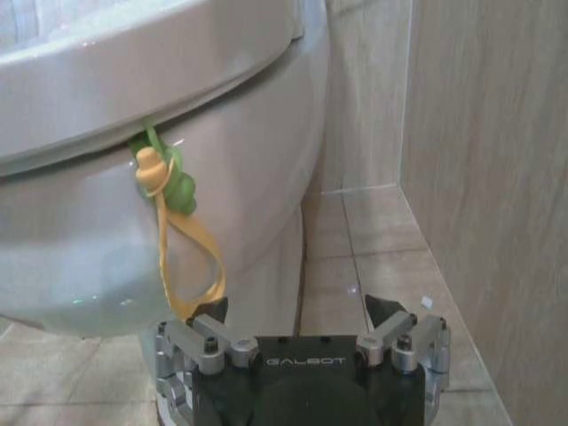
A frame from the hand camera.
nearer of the surface at 27,141 and the surface at 23,309: the surface at 27,141
the surface at 140,119 distance to camera: 17.2 centimeters
camera range to the surface at 58,186: 17.4 centimeters
distance between the surface at 58,186 and the surface at 140,119: 6.0 centimeters
estimated depth of the surface at 59,176: 17.3 centimeters
